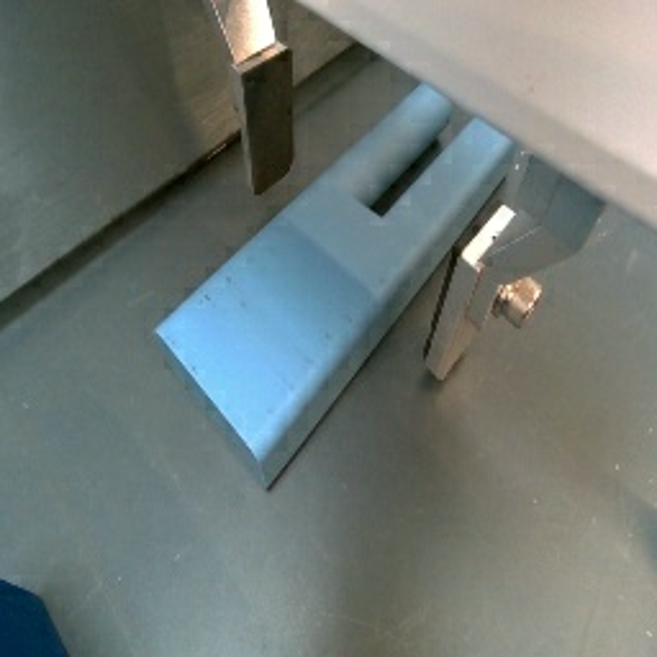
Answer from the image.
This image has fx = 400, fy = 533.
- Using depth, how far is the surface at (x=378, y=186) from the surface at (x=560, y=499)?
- 10 cm
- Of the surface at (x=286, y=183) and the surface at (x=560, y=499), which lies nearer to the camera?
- the surface at (x=560, y=499)
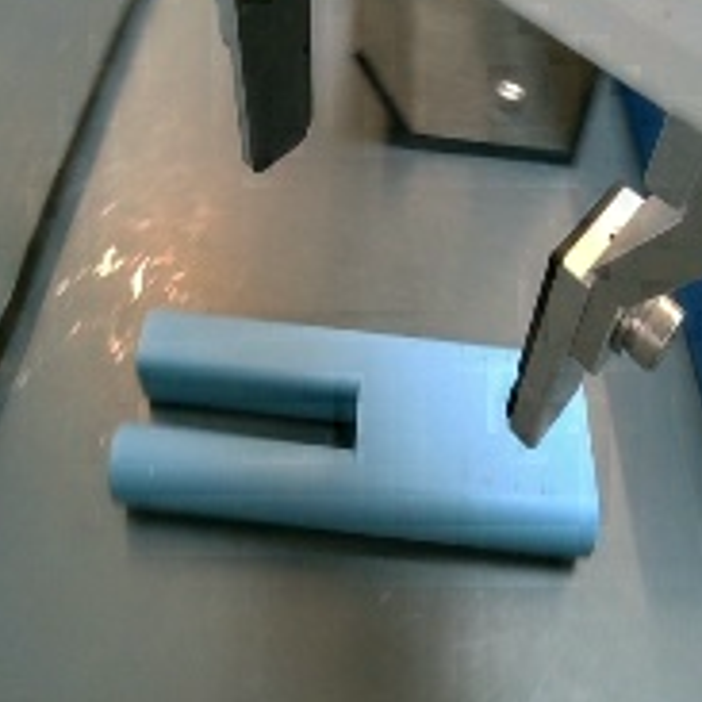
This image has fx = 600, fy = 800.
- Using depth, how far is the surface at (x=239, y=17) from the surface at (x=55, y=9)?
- 17 cm
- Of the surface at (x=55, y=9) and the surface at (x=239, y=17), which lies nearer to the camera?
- the surface at (x=239, y=17)
